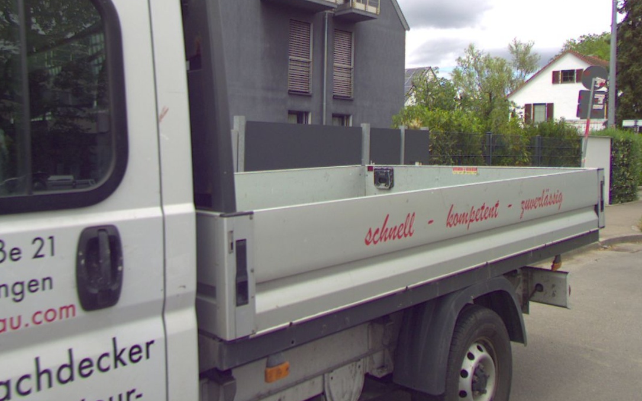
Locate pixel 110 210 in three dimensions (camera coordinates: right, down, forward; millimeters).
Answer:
(-1394, 70, 3743)

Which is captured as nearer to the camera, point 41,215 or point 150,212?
point 41,215

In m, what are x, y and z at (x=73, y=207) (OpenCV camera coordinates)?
(-1.50, 0.05, 3.39)

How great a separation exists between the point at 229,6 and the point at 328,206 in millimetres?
3014

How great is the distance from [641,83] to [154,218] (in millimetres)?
33002

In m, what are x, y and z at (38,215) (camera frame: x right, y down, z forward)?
(-1.48, 0.08, 2.92)

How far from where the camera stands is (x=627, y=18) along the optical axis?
31.6 metres

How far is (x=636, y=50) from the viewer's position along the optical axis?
31.3 m

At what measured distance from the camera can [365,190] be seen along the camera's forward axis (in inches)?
225

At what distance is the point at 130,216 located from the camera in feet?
12.6

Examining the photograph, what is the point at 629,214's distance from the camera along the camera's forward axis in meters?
13.7

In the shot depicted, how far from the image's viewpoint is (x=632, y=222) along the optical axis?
12498mm

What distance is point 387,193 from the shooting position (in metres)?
5.62

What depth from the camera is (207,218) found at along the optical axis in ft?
14.2

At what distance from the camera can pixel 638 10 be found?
31.4 meters

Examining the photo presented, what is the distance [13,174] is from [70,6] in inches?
18.4

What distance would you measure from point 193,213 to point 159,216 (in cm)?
29

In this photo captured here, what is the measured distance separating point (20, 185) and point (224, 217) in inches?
60.5

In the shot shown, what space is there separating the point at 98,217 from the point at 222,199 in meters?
1.01
